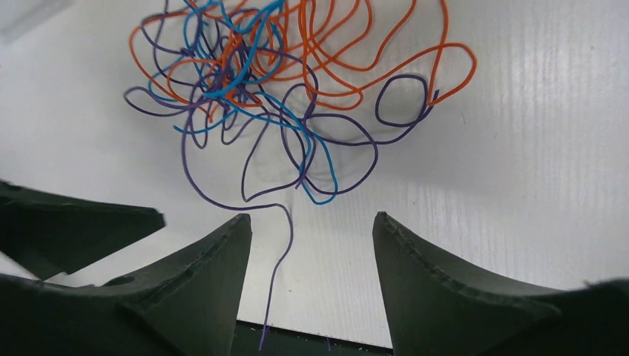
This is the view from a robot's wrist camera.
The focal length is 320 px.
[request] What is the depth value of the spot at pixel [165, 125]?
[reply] That's 0.261 meters.
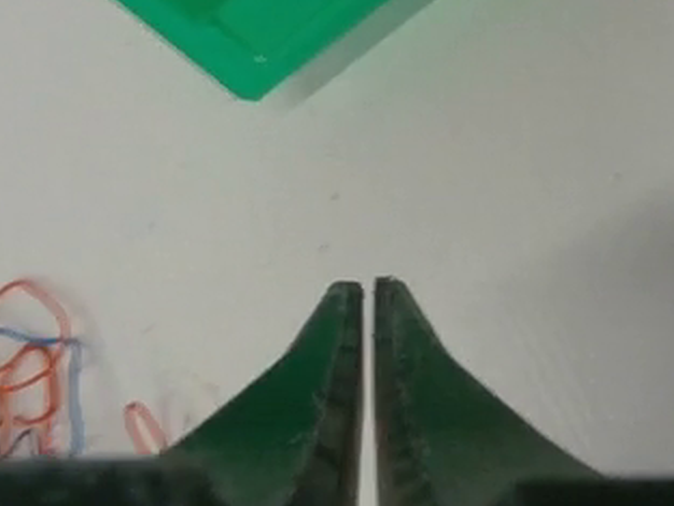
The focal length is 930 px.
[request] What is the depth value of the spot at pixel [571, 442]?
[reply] That's 0.256 meters.
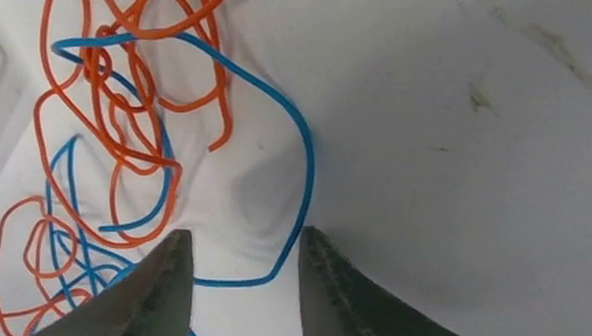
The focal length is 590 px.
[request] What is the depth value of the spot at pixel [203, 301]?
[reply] That's 0.206 meters.
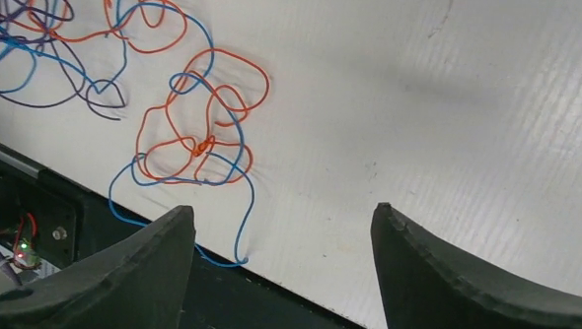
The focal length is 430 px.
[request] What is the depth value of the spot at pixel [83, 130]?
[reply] That's 0.389 meters.
